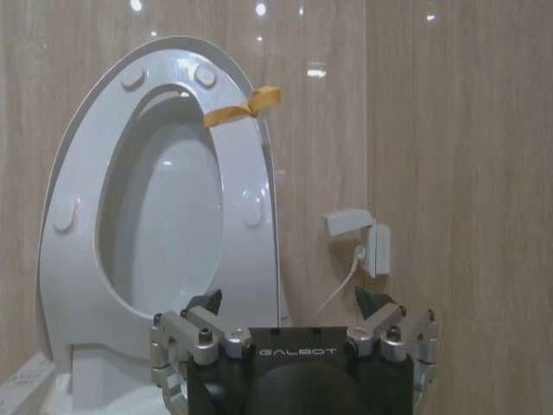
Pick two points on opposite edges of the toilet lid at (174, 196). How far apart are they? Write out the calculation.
Physical size ~ 37.3 cm
Edge pixels: (46, 200), (273, 193)
Apparent size = sqrt((273 - 46)**2 + (200 - 193)**2) = 227 px
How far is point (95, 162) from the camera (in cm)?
47.1
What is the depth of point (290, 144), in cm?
78.1
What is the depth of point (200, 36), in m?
0.795
